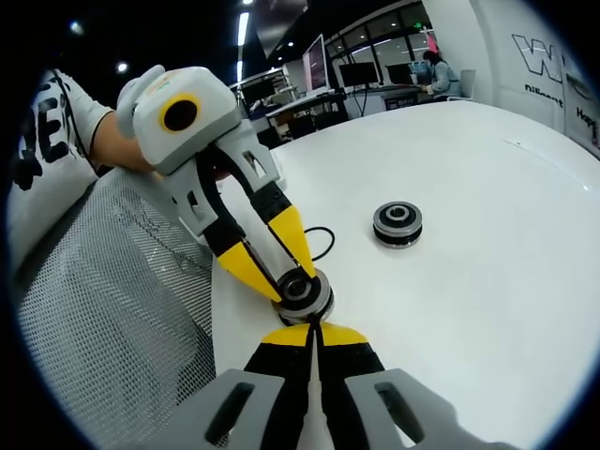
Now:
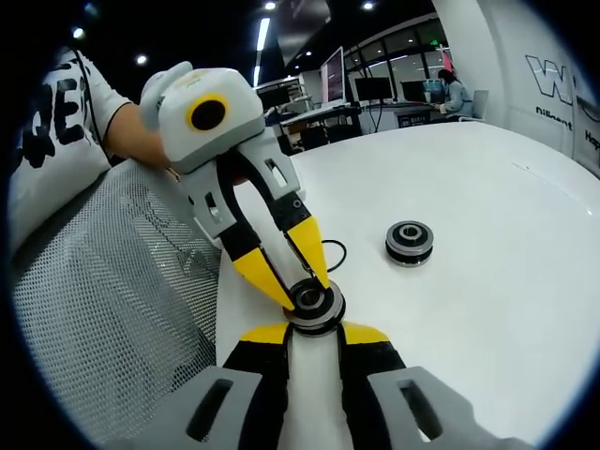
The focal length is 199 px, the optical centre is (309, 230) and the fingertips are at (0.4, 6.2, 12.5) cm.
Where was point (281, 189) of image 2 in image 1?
[260, 180]
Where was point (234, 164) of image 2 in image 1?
[214, 160]
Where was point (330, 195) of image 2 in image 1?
[316, 182]
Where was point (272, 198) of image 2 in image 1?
[251, 190]
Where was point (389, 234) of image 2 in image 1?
[376, 217]
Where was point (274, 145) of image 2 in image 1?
[251, 137]
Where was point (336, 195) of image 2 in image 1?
[322, 181]
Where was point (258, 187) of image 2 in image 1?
[240, 181]
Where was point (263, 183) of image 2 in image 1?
[243, 176]
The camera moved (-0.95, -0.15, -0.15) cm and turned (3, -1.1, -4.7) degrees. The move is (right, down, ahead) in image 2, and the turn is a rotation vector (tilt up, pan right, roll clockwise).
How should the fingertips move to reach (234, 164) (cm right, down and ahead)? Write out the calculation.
Same point in image 1: (214, 160)
Lens distortion: too large to triangulate
Depth by eye ≈ 14.1 cm
Right of the camera ≈ -5.8 cm
Down from the camera ≈ -5.1 cm
Offset = (right, down, depth) - fingertips = (-5.8, -5.1, 14.1) - (0.4, 6.2, 12.5) = (-6.2, -11.3, 1.6) cm
If I closed now, would that point be between the fingertips? no
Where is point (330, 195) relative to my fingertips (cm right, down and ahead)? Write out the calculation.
Same point in image 1: (316, 182)
Lens distortion: small
With the camera's turn undone = (316, 182) rotated by (-3, 1.1, 4.7) degrees = (323, 194)
Parallax in x = 323 - 330 = -7 px, too small to triangulate
Depth by eye ≈ 28.6 cm
Right of the camera = (x - centre x) * depth / focal length = (330 - 309) * 28.6 / 199 = 3.0 cm
Down from the camera = (y - centre y) * depth / focal length = (195 - 230) * 28.6 / 199 = -5.0 cm
Offset = (right, down, depth) - fingertips = (3.0, -5.0, 28.6) - (0.4, 6.2, 12.5) = (2.6, -11.2, 16.1) cm
If I closed now, would that point be between the fingertips? no
